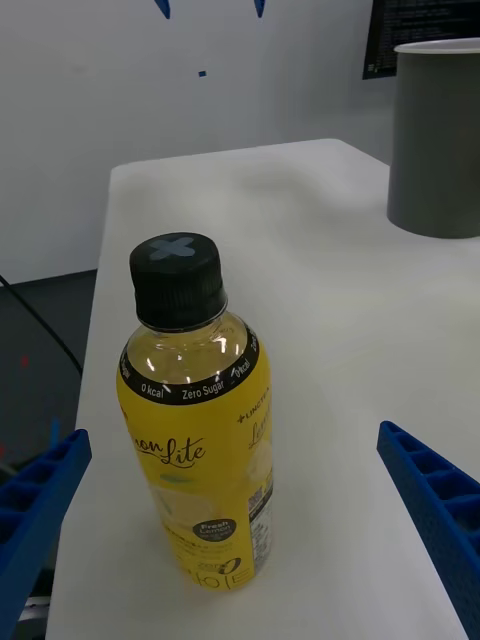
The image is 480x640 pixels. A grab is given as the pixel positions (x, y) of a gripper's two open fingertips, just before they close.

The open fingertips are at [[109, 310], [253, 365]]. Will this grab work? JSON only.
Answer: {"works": true}

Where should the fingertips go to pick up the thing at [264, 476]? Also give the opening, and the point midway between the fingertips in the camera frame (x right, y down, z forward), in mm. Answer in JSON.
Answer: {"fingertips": [[81, 347], [288, 315]], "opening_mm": 75, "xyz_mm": [-17, 3, 142]}

